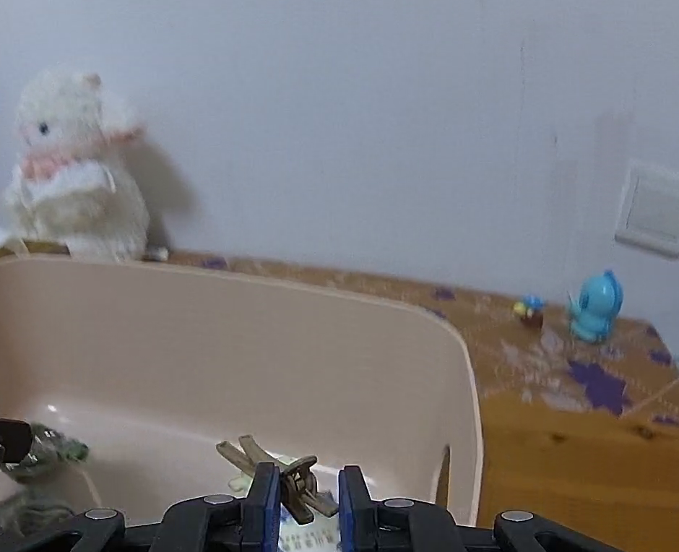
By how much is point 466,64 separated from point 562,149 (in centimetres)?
12.9

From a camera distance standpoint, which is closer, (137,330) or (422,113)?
(137,330)

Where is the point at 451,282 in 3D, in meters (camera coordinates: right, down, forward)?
(0.125, 0.006, 0.594)

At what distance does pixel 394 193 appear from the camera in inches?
22.25

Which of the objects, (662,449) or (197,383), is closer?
(197,383)

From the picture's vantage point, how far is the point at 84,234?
0.492m

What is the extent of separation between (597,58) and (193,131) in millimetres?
432

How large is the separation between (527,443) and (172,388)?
9.88 inches

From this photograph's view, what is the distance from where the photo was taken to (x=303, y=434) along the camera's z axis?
31.3 centimetres

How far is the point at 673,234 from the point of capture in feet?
1.720

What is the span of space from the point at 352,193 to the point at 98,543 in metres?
0.519

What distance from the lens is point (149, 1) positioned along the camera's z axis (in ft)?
1.667

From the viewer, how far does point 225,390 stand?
0.312 meters

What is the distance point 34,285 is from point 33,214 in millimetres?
205

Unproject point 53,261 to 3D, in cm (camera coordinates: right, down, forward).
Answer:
(-17.5, -1.3, 30.0)

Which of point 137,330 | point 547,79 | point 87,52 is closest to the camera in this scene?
point 137,330

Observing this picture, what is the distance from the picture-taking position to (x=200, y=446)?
12.76 inches

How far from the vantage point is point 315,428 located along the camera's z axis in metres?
0.309

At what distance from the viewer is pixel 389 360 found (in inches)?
11.22

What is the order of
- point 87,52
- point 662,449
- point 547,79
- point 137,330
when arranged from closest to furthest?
point 137,330, point 662,449, point 547,79, point 87,52

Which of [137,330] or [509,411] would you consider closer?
[137,330]

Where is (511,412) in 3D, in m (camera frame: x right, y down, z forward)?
(0.135, 0.102, 0.394)

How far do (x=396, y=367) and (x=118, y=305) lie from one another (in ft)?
0.546
